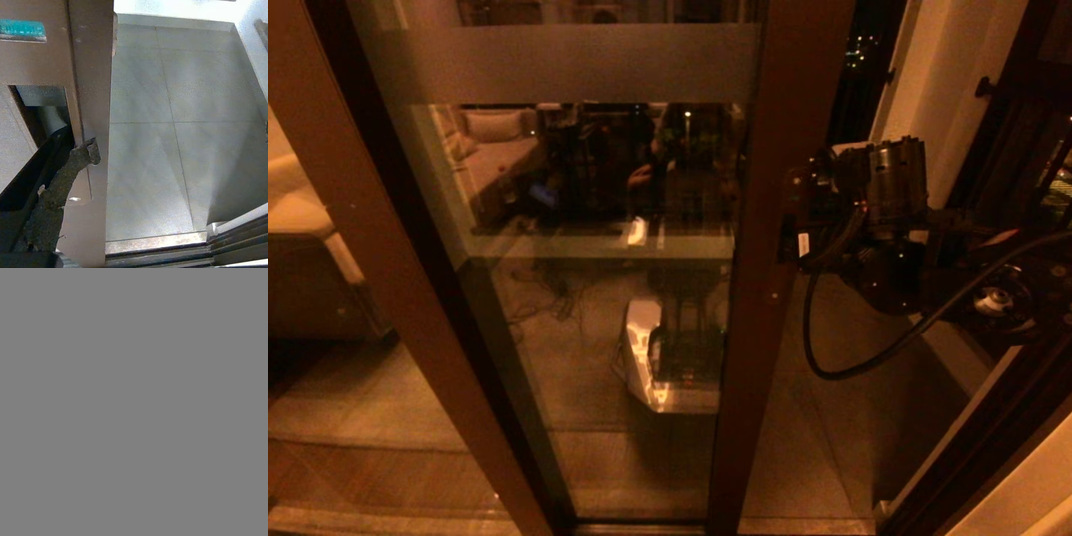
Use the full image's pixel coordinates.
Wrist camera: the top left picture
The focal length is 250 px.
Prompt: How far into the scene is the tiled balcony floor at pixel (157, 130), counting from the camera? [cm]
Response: The depth is 137.1 centimetres.

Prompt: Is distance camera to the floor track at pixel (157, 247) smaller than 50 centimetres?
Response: No.

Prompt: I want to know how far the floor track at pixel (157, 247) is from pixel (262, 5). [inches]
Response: I'd say 59.5 inches.

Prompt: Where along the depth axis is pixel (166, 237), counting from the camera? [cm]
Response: The camera is 114.9 centimetres from pixel (166, 237).

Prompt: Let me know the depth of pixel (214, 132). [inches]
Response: 55.2 inches from the camera.

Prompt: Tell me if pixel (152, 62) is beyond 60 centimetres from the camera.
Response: Yes.

